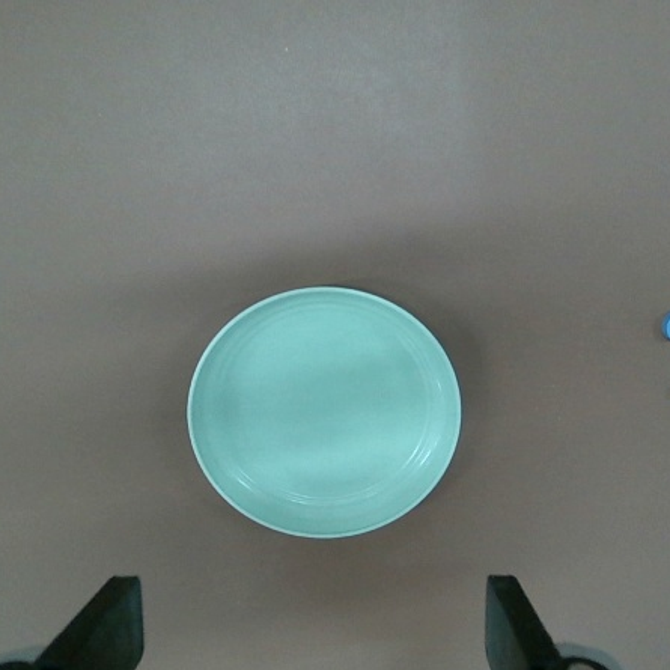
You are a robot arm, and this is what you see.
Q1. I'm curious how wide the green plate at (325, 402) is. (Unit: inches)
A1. 7.8

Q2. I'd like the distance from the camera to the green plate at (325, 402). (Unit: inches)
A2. 17.4

